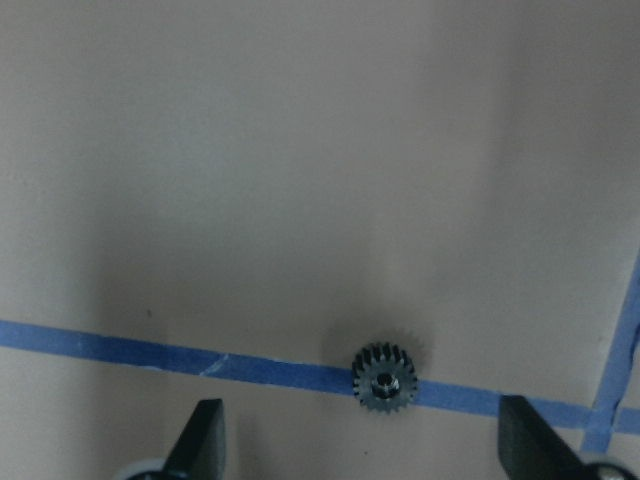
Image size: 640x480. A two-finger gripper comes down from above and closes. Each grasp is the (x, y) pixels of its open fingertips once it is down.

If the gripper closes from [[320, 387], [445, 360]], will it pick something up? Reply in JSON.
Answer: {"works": true}

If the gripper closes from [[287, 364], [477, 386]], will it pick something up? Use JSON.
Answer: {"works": true}

